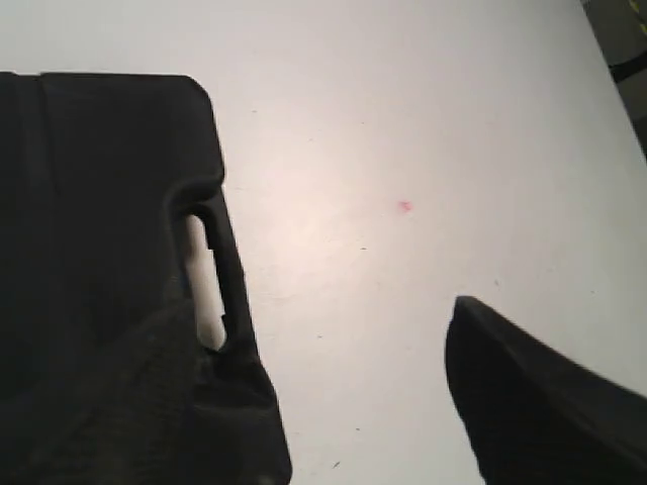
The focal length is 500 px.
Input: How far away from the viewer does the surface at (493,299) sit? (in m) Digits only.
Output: 0.493
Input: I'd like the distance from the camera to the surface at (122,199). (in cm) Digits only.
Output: 28.8
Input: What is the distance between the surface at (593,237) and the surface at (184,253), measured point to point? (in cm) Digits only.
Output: 49.0
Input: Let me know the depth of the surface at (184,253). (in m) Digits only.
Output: 0.359
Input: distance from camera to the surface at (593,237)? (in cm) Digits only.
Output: 60.2
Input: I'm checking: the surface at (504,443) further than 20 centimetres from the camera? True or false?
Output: false
